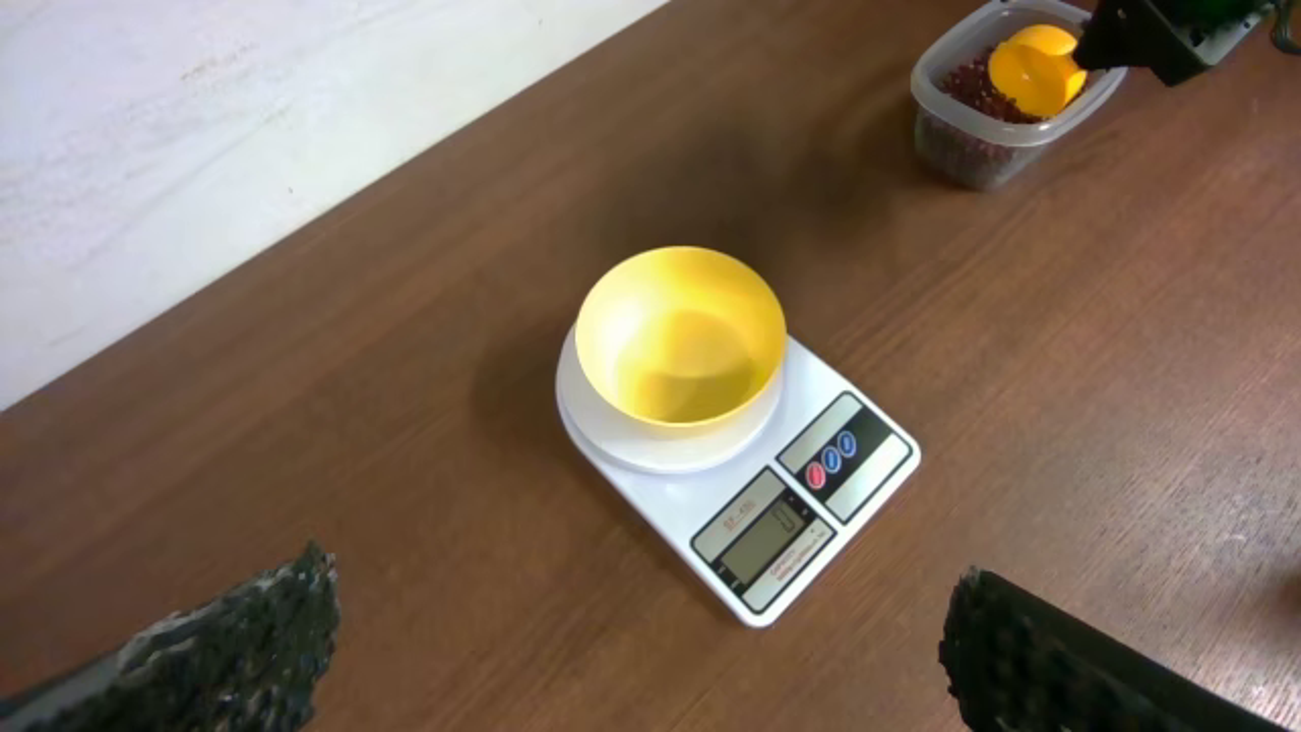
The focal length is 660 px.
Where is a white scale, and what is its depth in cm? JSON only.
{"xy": [757, 491], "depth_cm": 39.0}
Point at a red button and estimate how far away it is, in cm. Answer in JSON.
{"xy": [816, 474], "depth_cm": 39.5}
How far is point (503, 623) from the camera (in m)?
0.383
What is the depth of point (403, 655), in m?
0.377
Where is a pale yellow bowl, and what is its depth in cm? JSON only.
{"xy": [679, 332], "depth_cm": 42.5}
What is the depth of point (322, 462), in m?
0.444
